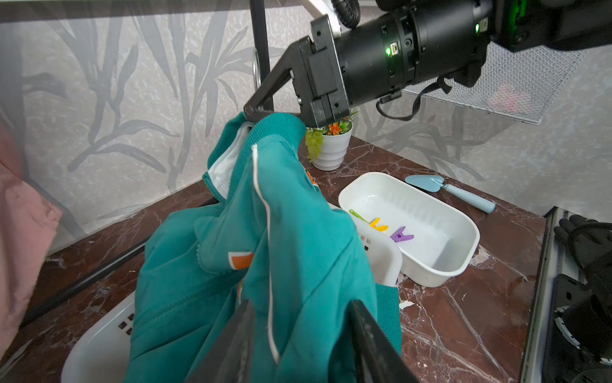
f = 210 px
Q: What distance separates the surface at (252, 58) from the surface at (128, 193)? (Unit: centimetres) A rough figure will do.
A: Close to 46 cm.
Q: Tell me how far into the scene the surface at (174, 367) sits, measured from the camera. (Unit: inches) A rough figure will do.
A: 7 in, roughly.
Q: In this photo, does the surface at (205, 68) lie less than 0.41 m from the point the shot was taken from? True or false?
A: false
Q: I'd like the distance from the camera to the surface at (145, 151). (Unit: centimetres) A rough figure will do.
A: It's roughly 51 cm from the lens.
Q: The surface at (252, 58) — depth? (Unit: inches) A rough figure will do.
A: I'd say 24 in.
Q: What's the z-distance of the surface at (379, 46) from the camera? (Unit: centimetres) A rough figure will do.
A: Around 16 cm.
